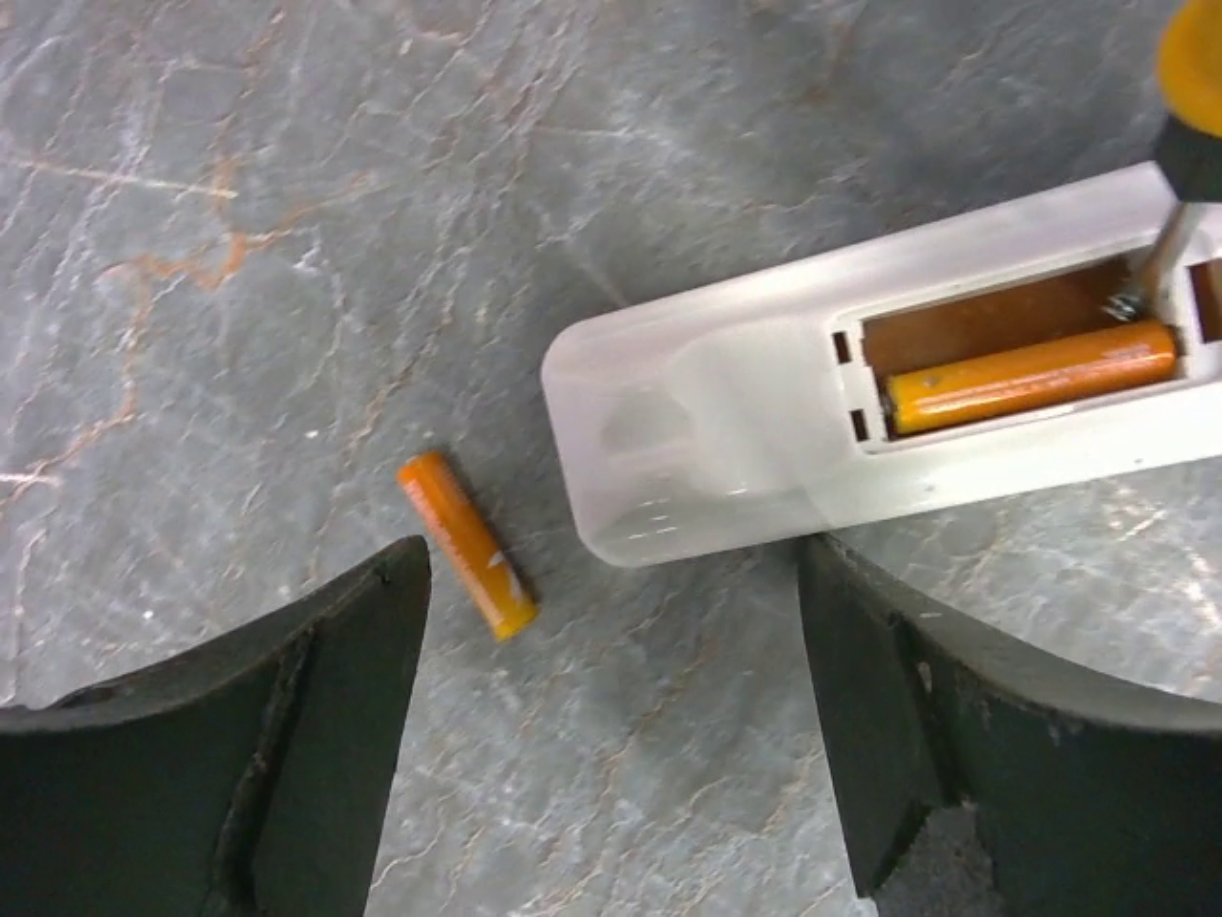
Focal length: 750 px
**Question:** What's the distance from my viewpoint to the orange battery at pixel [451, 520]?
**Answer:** approximately 15.9 cm

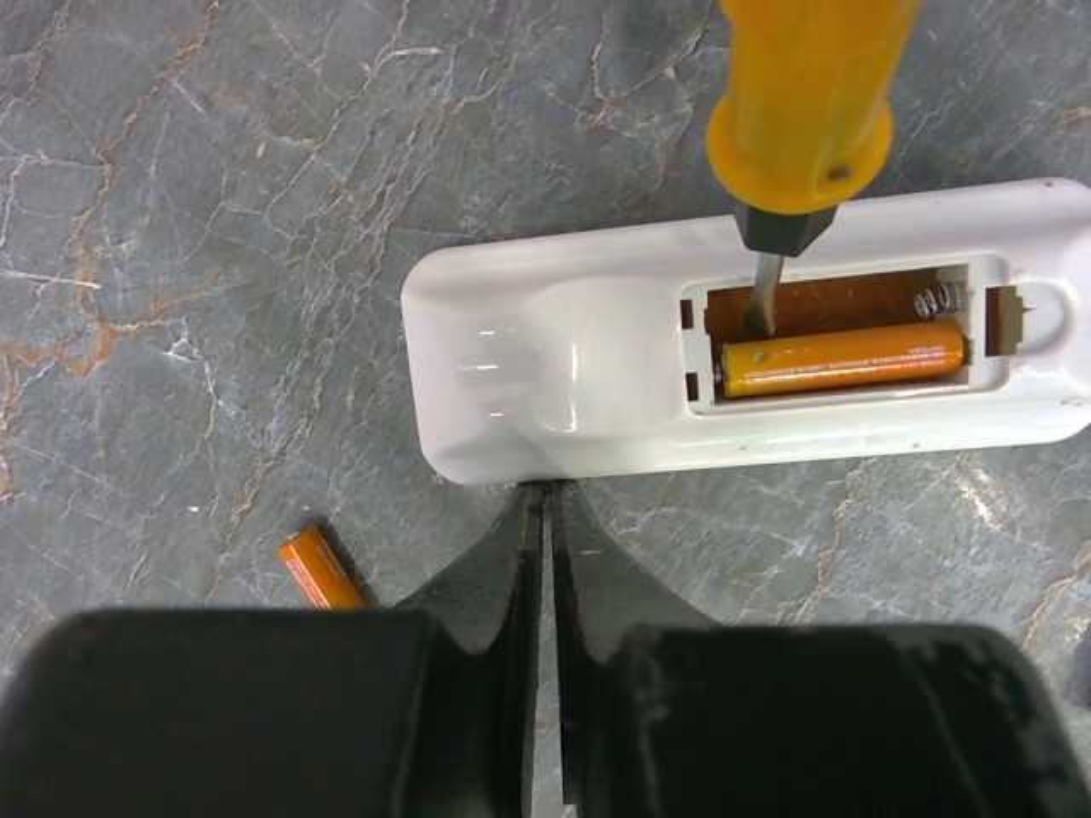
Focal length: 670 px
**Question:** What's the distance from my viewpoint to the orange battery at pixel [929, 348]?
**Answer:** approximately 11.9 cm

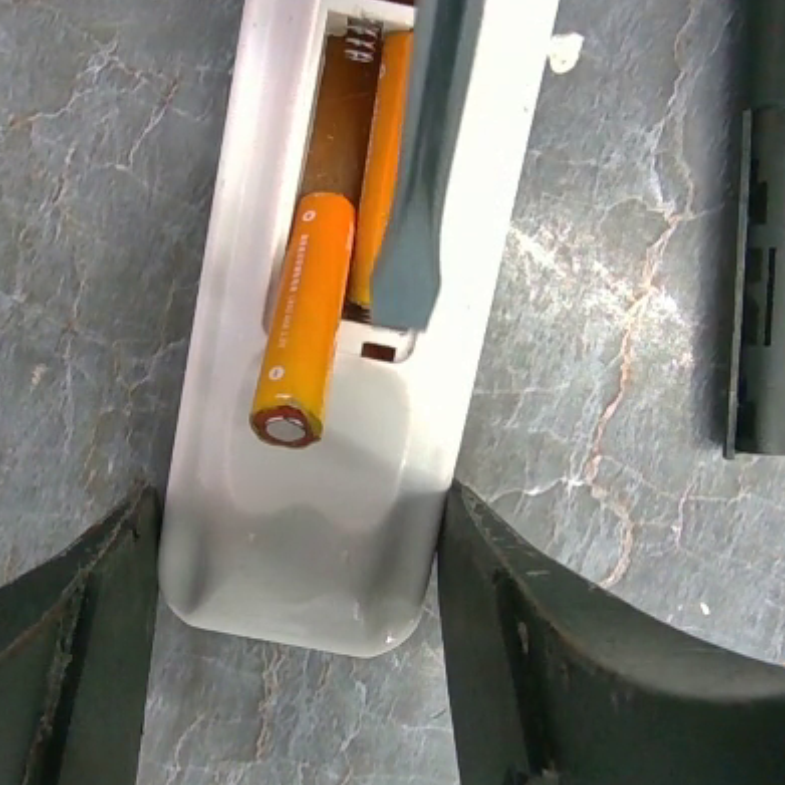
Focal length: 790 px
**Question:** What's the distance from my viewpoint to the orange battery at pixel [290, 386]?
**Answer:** approximately 10.5 cm

